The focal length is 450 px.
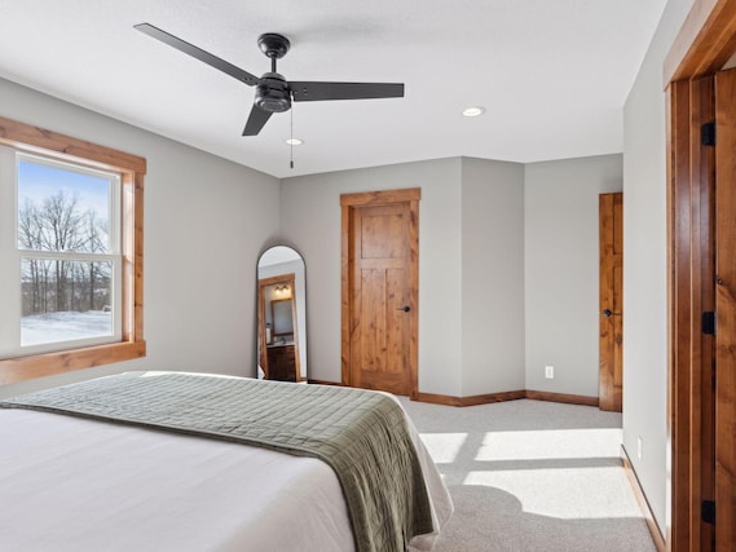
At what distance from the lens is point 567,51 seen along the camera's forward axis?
2.26m

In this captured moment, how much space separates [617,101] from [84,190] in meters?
3.69

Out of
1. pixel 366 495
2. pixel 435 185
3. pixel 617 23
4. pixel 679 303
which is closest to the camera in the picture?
pixel 366 495

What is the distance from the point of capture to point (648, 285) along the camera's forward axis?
2.16m

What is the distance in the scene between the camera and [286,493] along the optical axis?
3.82 feet

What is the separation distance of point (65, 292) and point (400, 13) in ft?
9.13

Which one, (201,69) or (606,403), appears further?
(606,403)

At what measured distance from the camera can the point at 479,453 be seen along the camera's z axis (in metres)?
3.10

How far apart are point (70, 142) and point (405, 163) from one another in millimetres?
2814

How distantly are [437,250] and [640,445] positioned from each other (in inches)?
95.2

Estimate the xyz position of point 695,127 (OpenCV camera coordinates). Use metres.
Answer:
(1.26, -0.57, 1.71)

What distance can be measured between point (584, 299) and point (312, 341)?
2.83 m

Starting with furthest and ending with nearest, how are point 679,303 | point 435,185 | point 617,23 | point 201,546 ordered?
point 435,185 > point 617,23 > point 679,303 > point 201,546

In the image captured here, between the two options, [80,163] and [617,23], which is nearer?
[617,23]

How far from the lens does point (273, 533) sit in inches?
41.7

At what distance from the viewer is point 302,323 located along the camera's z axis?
4925 millimetres

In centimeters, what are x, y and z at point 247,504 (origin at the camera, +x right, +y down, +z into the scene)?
(-30, 56, 110)

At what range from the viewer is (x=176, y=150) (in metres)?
3.74

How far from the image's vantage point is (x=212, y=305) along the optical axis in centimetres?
411

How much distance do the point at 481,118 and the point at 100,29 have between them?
2.36m

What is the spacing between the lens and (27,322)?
2.82 m

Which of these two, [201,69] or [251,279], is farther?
[251,279]

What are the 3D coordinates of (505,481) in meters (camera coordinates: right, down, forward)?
(0.82, 1.23, 2.66)
